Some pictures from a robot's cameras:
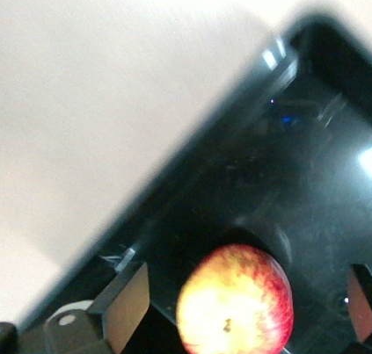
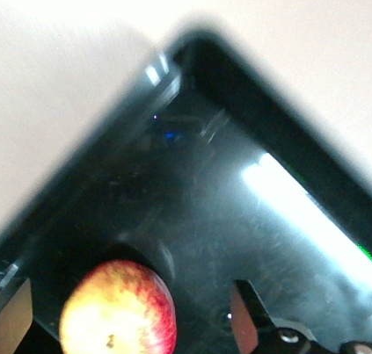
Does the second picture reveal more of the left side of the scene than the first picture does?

No

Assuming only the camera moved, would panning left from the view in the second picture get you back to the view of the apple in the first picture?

Yes

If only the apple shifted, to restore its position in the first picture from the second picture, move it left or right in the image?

Right

